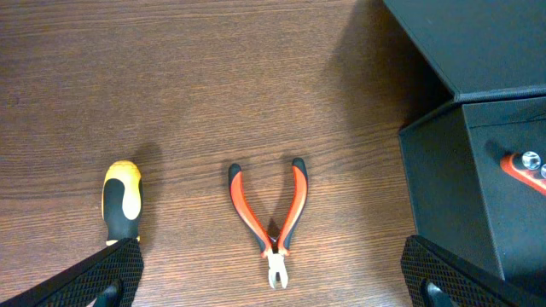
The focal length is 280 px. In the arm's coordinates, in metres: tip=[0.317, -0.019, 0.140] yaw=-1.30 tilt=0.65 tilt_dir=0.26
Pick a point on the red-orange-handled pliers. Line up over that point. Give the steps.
Red-orange-handled pliers: at (275, 257)
Going straight down, the gripper lands at: (271, 226)
Offset right in the image ≈ 0.004 m
Offset up in the image ≈ -0.024 m
Image right, in the arm's axes = (cos(yaw), sin(yaw)) = (cos(-1.30), sin(-1.30)) = (0.267, -0.964)
Image up, in the arm's axes = (-sin(yaw), cos(yaw)) = (0.964, 0.267)
Move = offset right × image right + offset up × image up = 0.004 × (0.267, -0.964) + (-0.024) × (0.964, 0.267) = (-0.022, -0.010) m
Goal = tip + move = (0.317, -0.019) + (-0.022, -0.010) = (0.295, -0.029) m
Distance to move = √((-0.022)² + (-0.010)²) = 0.024 m
Lined up before moving (within 0.02 m)? 0.024 ≥ 0.02, so no
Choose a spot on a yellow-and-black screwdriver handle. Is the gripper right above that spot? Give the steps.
Yellow-and-black screwdriver handle: at (122, 188)
Going straight down, the gripper lands at: (271, 226)
Offset right in the image ≈ -0.116 m
Offset up in the image ≈ 0.029 m
Image right, in the arm's axes = (cos(yaw), sin(yaw)) = (cos(-1.30), sin(-1.30)) = (0.267, -0.964)
Image up, in the arm's axes = (-sin(yaw), cos(yaw)) = (0.964, 0.267)
Move = offset right × image right + offset up × image up = -0.116 × (0.267, -0.964) + 0.029 × (0.964, 0.267) = (-0.003, 0.120) m
Goal = tip + move = (0.317, -0.019) + (-0.003, 0.120) = (0.314, 0.101) m
Distance to move = √((-0.003)² + 0.120²) = 0.120 m
Lined up (within 0.02 m)? 0.120 ≥ 0.02, so no
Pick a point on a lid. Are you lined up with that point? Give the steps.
Lid: at (479, 37)
Going straight down, the gripper lands at: (271, 226)
Offset right in the image ≈ 0.166 m
Offset up in the image ≈ 0.151 m
Image right, in the arm's axes = (cos(yaw), sin(yaw)) = (cos(-1.30), sin(-1.30)) = (0.267, -0.964)
Image up, in the arm's axes = (-sin(yaw), cos(yaw)) = (0.964, 0.267)
Move = offset right × image right + offset up × image up = 0.166 × (0.267, -0.964) + 0.151 × (0.964, 0.267) = (0.190, -0.120) m
Goal = tip + move = (0.317, -0.019) + (0.190, -0.120) = (0.507, -0.139) m
Distance to move = √(0.190² + (-0.120)²) = 0.225 m
Lined up (within 0.02 m)? 0.225 ≥ 0.02, so no
